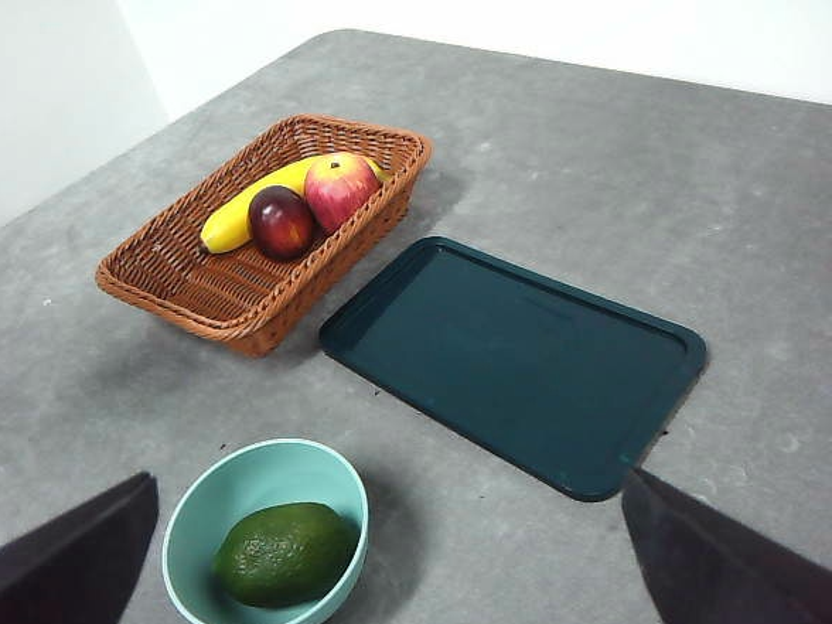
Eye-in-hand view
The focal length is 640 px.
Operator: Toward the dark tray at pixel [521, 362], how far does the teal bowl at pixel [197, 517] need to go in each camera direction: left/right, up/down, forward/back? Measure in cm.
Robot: 21.4 to the right, 8.9 up, 9.4 forward
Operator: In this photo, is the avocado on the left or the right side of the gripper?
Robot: left
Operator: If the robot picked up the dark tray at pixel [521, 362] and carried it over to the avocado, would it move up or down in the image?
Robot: down
